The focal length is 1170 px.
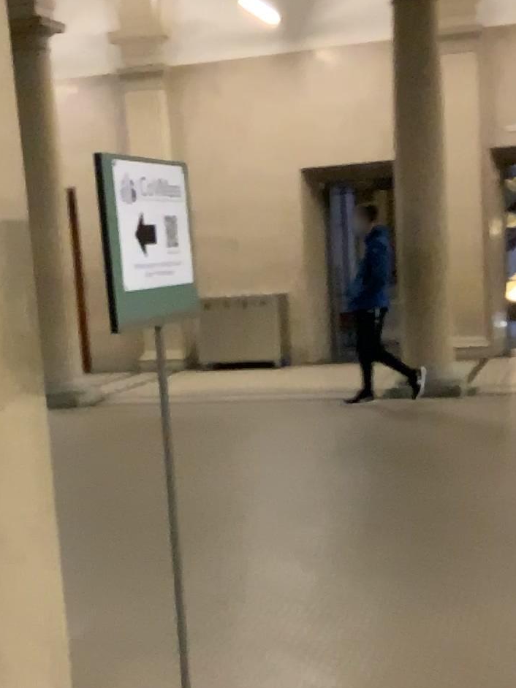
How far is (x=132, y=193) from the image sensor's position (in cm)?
276

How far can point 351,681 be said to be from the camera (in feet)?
13.8

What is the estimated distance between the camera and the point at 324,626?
4.83 m

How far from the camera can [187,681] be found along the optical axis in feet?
14.3

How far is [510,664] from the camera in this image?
14.0 feet

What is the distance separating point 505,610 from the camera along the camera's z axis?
484cm
